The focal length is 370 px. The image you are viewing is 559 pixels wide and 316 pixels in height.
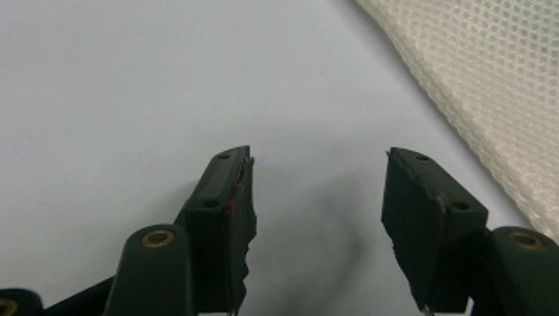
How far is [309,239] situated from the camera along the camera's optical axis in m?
0.116

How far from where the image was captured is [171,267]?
0.061 m

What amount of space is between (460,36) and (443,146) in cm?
4.9

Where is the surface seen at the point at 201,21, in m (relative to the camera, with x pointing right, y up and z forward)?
(-0.034, 0.060, 0.163)

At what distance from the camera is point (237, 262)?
7.7 cm

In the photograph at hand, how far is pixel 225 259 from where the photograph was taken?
7.1 cm

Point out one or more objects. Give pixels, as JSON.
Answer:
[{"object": "mesh bag", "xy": [536, 71]}]

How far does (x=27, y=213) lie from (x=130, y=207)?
0.108ft

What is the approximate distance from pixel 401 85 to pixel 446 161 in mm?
36

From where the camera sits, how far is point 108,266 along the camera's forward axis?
111 mm

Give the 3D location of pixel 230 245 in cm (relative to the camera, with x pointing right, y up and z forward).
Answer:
(-1.0, -1.7, 7.2)

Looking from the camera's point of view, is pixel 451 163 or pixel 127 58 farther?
pixel 127 58

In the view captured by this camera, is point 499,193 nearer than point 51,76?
Yes

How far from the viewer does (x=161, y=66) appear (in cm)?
15.0

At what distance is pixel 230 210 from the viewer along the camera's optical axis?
0.238 ft

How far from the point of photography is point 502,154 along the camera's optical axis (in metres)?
0.126
